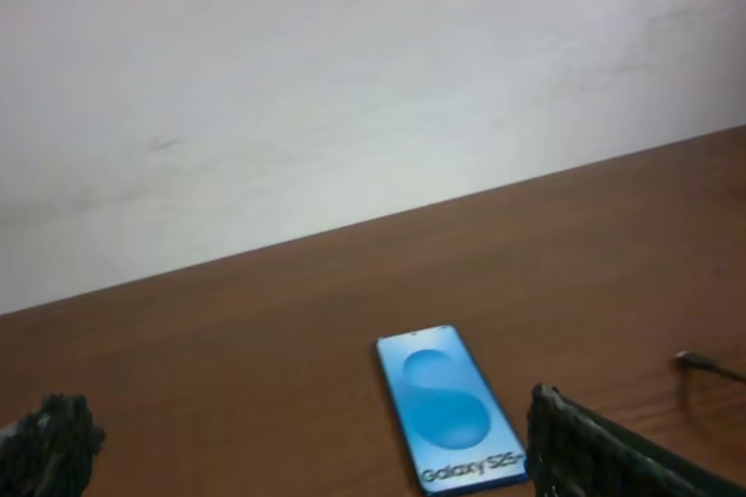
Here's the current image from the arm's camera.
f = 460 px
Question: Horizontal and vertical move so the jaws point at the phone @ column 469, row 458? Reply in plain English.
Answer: 10.6 cm to the right and 18.7 cm down to line up with the phone.

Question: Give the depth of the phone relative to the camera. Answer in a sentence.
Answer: The camera is 31.0 cm from the phone.

